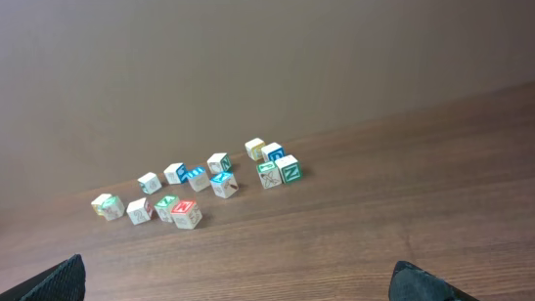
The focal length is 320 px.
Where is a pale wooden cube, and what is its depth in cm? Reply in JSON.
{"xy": [185, 213], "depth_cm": 45.5}
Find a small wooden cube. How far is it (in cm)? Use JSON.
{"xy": [267, 169], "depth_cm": 48.5}
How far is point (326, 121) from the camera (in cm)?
60.2
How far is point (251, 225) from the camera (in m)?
0.42
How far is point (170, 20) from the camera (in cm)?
55.2
